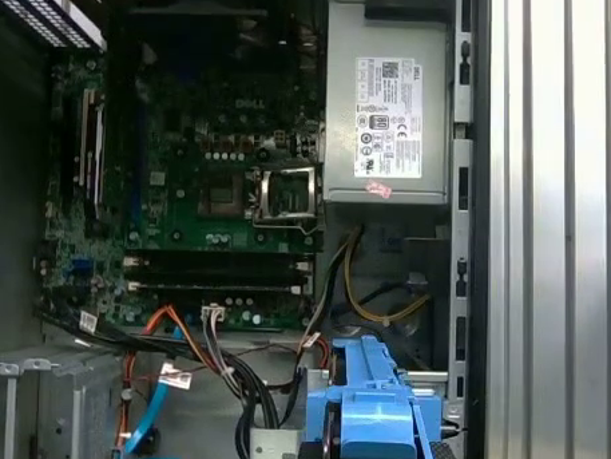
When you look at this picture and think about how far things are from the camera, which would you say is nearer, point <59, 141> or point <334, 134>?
point <334, 134>
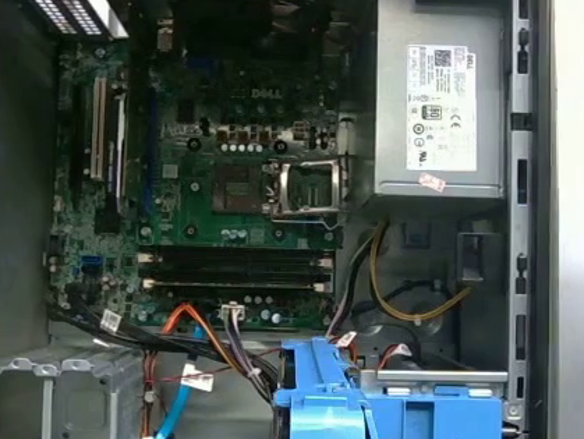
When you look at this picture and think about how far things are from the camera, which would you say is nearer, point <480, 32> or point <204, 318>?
point <480, 32>
